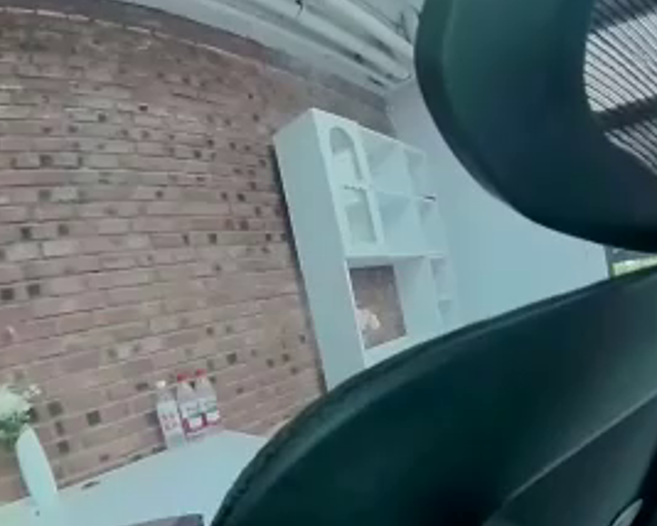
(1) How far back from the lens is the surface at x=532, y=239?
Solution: Roughly 2.21 meters.
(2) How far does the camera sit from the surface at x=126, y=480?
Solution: Roughly 0.84 meters.
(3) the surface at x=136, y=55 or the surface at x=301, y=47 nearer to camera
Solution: The surface at x=136, y=55.
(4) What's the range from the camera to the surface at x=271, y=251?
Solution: Roughly 1.64 meters.
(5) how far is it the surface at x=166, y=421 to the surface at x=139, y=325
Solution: Roughly 0.33 meters.
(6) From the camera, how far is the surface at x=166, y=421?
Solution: Roughly 1.06 meters.
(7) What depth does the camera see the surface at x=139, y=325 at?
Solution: Roughly 1.14 meters.
